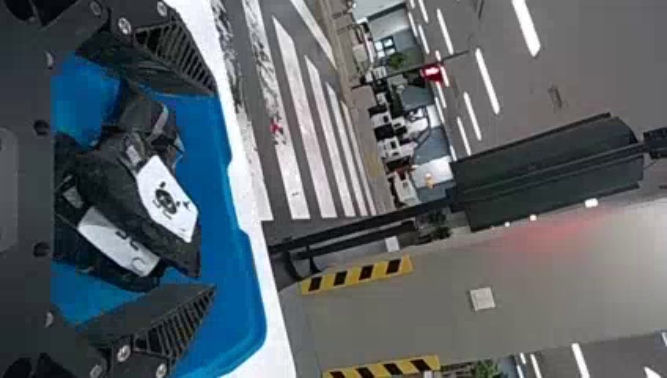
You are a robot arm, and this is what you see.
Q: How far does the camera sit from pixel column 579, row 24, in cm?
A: 303
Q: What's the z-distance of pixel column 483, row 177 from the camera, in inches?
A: 59
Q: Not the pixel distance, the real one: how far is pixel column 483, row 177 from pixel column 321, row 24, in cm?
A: 594
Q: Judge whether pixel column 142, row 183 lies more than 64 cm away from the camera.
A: No.
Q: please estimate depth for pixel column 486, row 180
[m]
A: 1.49
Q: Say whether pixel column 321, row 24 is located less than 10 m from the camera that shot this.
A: Yes.
